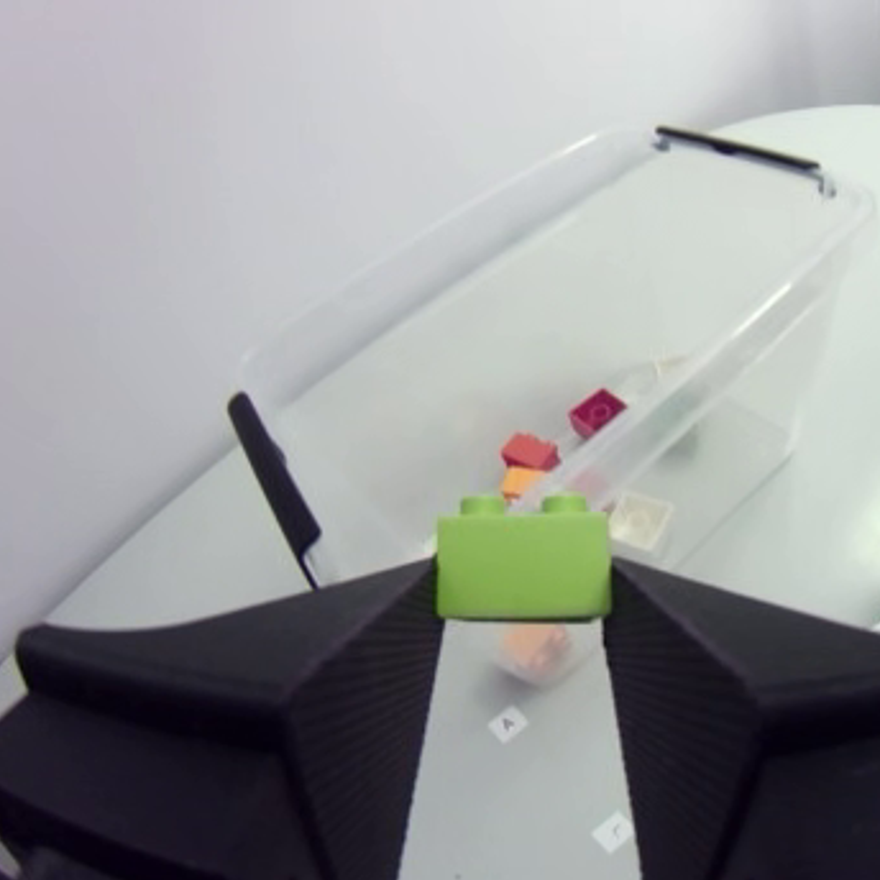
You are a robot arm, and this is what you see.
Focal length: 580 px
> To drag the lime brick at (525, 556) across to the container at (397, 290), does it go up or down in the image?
up
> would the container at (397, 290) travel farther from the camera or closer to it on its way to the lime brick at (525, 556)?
closer
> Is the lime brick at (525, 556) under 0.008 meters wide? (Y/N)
N
